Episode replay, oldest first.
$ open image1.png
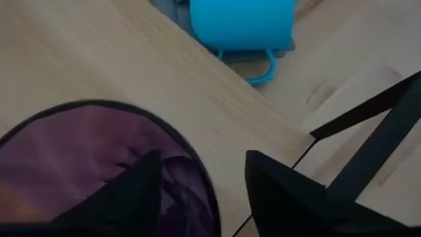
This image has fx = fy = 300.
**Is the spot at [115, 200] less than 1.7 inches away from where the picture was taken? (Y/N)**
N

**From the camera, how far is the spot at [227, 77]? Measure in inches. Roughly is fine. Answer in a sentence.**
In camera coordinates, the spot at [227, 77] has a depth of 11 inches.

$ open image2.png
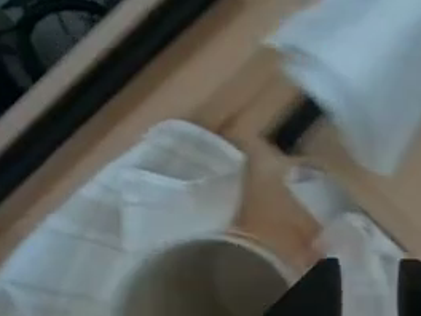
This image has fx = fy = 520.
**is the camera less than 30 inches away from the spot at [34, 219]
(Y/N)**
Y

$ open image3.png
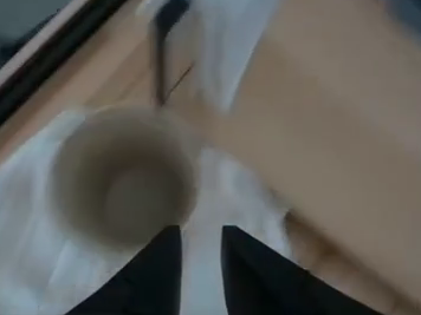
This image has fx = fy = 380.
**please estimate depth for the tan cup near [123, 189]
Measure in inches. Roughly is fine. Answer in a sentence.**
In camera coordinates, the tan cup near [123, 189] has a depth of 13 inches.

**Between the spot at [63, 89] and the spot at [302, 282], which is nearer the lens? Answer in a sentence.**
Measured from the camera, the closer of the spot at [302, 282] and the spot at [63, 89] is the spot at [302, 282].

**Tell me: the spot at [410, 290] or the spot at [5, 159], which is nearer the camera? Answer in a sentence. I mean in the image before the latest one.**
Of the spot at [410, 290] and the spot at [5, 159], the shallower in depth is the spot at [410, 290].

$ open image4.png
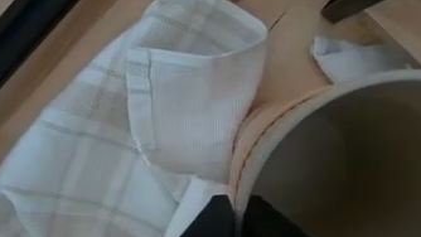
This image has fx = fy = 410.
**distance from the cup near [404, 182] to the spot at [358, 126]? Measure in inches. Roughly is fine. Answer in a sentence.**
distance from the cup near [404, 182] to the spot at [358, 126] is roughly 1 inch

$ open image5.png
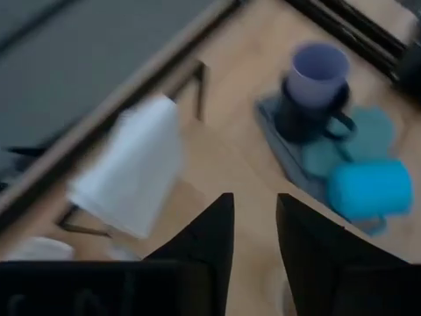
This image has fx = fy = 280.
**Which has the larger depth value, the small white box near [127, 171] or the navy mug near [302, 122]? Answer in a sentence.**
Given the small white box near [127, 171] and the navy mug near [302, 122], the farther one from the lens is the navy mug.

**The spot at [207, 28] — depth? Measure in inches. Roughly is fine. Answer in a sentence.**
Along the camera's viewing axis, the spot at [207, 28] is 21 inches out.

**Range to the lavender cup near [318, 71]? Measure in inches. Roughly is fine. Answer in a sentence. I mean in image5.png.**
The camera sees the lavender cup near [318, 71] at a depth of 15 inches.

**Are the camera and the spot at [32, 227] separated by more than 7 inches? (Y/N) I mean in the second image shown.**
Y

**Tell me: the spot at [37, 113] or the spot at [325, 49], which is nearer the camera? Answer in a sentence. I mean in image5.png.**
Between the spot at [37, 113] and the spot at [325, 49], the lens is nearest to the spot at [325, 49].

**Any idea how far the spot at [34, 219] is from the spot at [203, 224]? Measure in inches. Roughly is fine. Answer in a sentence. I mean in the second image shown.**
Taking depth into account, the spot at [34, 219] and the spot at [203, 224] are 5 inches apart.

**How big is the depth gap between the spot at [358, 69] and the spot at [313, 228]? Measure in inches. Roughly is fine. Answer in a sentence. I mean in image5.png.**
The depth gap between the spot at [313, 228] and the farther spot at [358, 69] is 18 inches.

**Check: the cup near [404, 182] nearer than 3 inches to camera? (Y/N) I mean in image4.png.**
N

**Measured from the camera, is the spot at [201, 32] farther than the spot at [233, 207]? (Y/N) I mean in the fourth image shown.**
Y

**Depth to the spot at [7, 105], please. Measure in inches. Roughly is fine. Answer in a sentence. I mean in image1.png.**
The photo places the spot at [7, 105] at a depth of 11 inches.

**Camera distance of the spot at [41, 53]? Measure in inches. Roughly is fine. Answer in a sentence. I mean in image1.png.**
Seen from the camera, the spot at [41, 53] lies at a depth of 11 inches.

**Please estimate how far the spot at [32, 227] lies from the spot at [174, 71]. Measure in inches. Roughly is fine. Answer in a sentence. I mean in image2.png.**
The Euclidean distance from the spot at [32, 227] to the spot at [174, 71] measures 6 inches.

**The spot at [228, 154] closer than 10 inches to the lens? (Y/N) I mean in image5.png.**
N

